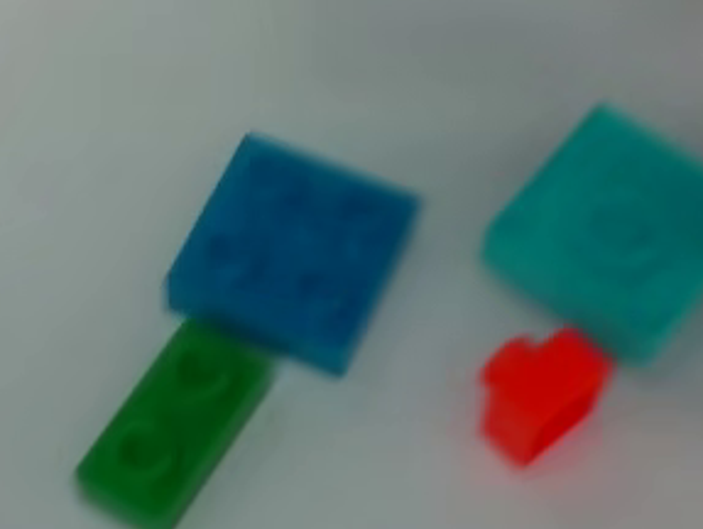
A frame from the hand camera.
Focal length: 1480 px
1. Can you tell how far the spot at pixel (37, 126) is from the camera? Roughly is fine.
Around 26 cm.
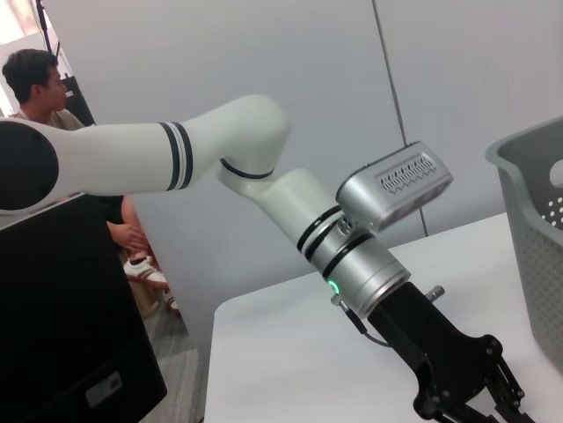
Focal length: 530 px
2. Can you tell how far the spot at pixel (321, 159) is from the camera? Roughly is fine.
Around 75 cm.
